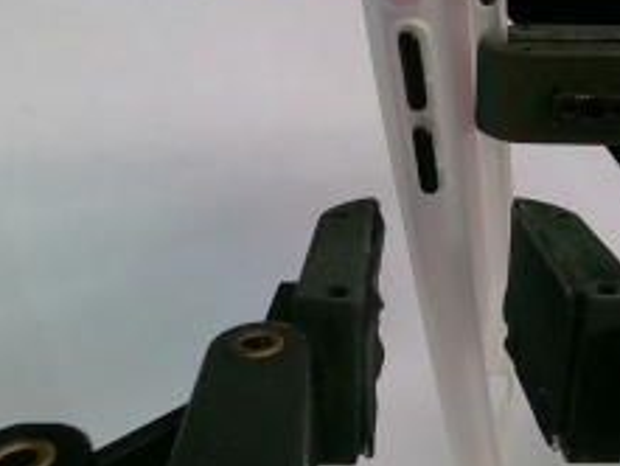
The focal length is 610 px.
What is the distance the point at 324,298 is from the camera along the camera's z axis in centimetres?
8.1

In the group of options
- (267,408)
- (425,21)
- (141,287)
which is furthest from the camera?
(141,287)

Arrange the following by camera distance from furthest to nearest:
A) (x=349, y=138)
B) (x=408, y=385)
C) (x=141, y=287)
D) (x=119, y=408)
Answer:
(x=349, y=138) → (x=408, y=385) → (x=141, y=287) → (x=119, y=408)

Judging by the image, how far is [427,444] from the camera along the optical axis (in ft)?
0.879

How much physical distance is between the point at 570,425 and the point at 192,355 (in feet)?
0.605

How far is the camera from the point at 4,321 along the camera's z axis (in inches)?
8.66

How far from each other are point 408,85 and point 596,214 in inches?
16.73

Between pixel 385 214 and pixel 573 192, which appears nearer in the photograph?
pixel 385 214

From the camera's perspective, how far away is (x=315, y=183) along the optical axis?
1.081ft

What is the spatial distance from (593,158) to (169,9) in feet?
1.234

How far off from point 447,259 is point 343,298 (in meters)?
0.037

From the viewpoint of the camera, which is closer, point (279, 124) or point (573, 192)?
point (279, 124)

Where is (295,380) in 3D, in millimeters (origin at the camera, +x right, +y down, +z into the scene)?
(-1, 16, 67)

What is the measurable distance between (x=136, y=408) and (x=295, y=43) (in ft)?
0.828

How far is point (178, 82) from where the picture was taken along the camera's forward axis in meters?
0.322

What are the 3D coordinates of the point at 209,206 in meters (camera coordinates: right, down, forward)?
(-0.045, -0.012, 0.287)

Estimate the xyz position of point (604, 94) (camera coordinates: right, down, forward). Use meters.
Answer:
(0.068, -0.032, 0.133)

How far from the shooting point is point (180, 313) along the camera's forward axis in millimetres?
251

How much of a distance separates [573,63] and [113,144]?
0.208 metres

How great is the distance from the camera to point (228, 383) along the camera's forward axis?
0.068 metres

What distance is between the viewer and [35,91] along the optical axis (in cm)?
28.0

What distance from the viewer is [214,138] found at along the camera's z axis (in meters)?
0.313
